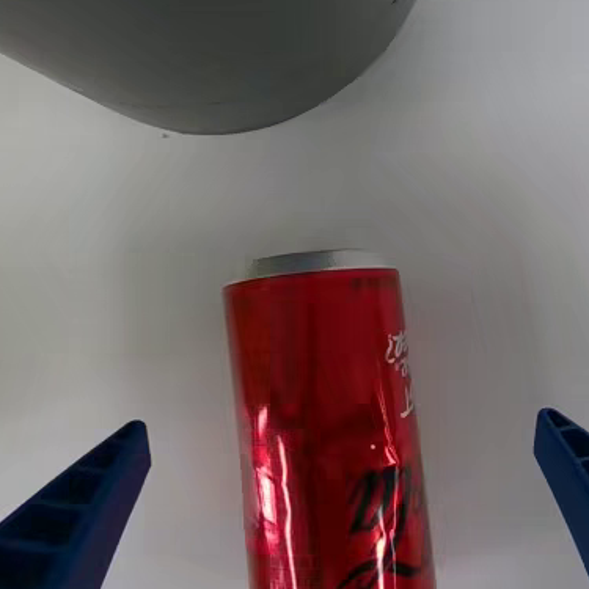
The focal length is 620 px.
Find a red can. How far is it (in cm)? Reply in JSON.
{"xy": [332, 467], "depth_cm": 15.5}
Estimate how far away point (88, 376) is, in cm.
21.5
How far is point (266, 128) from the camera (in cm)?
22.1
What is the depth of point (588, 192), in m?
0.210
